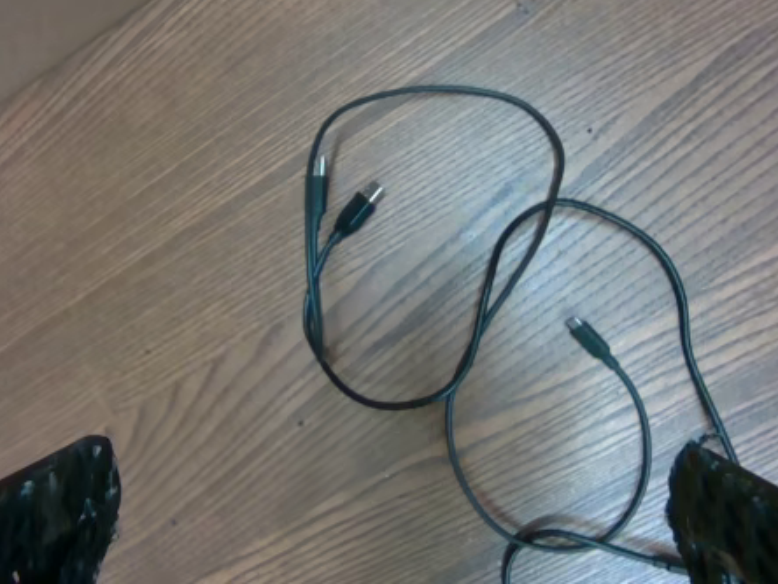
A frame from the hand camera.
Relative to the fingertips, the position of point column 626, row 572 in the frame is lower.
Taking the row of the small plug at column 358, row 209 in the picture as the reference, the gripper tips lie below it.
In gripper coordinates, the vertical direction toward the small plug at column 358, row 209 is down.
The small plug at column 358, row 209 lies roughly 29 centimetres from the fingertips.
